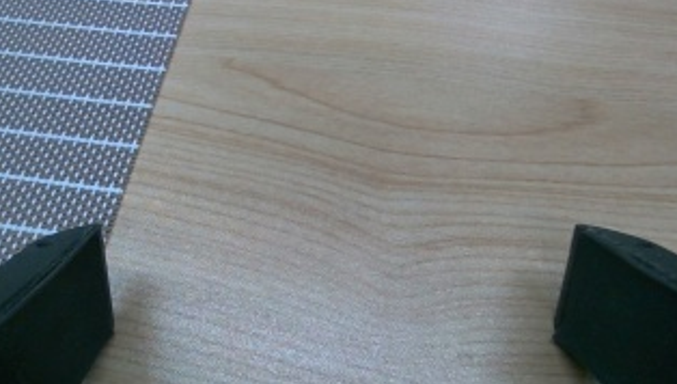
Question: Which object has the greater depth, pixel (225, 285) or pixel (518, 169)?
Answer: That would be pixel (518, 169).

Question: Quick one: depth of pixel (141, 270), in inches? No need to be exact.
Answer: Roughly 4 inches from the viewpoint.

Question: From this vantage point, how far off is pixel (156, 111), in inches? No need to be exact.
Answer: Close to 5 inches.

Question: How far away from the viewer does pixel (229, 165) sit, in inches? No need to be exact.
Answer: Roughly 4 inches.

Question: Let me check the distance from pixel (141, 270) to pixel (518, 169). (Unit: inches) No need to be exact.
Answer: About 4 inches, straight-line.

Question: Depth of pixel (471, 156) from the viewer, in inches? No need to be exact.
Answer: I'd say 5 inches.

